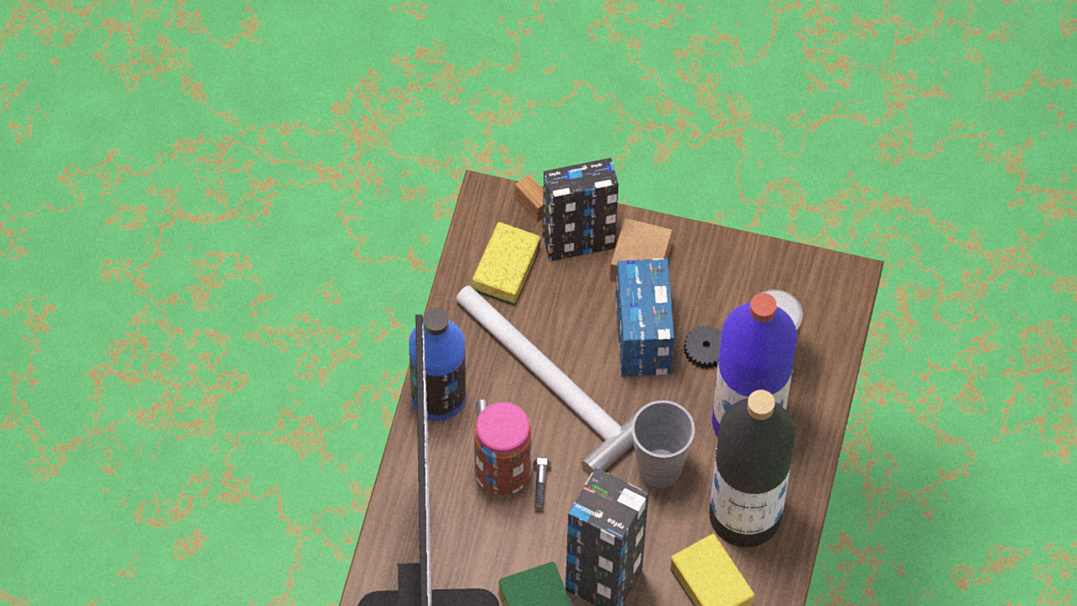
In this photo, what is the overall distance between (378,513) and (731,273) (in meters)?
0.54

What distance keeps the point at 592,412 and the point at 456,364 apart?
0.649ft

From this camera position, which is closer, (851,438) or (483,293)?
(483,293)

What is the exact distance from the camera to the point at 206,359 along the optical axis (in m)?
5.33

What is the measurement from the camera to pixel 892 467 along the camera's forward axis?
5261 mm

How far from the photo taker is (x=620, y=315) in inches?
178.25

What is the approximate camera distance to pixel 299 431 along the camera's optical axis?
527.9 centimetres

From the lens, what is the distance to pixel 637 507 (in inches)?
167.29

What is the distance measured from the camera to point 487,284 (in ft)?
15.08

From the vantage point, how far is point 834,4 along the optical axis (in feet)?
18.41

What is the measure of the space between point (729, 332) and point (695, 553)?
284mm

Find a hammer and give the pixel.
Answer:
(555, 381)

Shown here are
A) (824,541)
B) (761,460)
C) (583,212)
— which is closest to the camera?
(761,460)

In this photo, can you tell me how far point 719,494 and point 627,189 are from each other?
114.9 centimetres

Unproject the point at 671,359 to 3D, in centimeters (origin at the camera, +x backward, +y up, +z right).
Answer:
(-454.2, -6.9, 16.3)

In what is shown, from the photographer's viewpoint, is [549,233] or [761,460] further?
[549,233]

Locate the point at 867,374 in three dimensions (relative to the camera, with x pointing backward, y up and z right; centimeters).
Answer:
(-532.7, -10.3, 47.1)

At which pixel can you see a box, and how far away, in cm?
[644,317], 450.2 cm

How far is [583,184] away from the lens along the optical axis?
14.793 ft
